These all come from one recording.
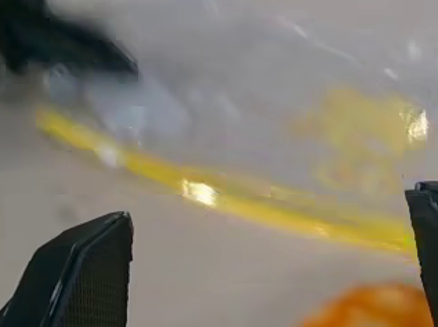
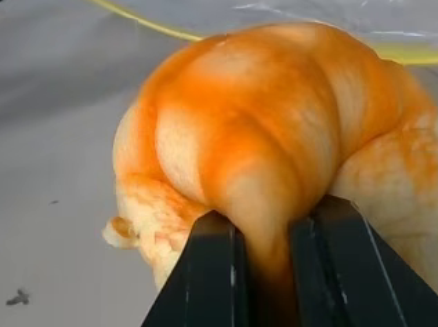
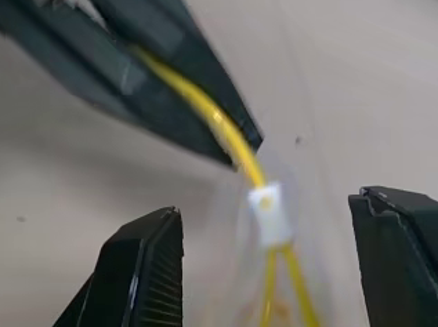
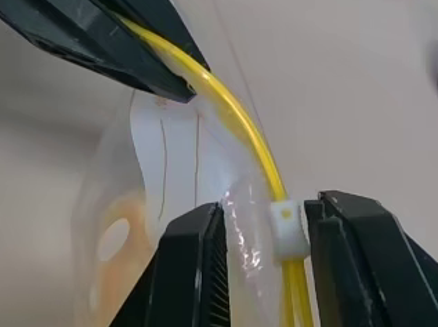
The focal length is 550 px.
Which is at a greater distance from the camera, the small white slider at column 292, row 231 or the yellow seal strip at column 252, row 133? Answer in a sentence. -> The yellow seal strip is deeper.
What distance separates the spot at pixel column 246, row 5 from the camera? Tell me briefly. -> Somewhere near 16 inches.
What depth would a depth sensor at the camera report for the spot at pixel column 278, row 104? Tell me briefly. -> Roughly 14 inches.
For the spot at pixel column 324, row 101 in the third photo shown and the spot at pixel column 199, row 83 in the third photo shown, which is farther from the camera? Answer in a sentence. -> It's the spot at pixel column 324, row 101 in the third photo shown.
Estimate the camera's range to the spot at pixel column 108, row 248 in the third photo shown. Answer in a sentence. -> The depth is 3 inches.
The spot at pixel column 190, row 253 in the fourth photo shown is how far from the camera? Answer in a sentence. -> That's 3 inches.
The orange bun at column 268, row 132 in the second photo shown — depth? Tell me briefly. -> 3 inches, roughly.
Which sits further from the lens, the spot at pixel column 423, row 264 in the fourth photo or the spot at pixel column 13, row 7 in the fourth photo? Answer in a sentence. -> The spot at pixel column 13, row 7 in the fourth photo is more distant.
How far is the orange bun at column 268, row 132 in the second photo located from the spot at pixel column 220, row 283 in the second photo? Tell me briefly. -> 1 inch
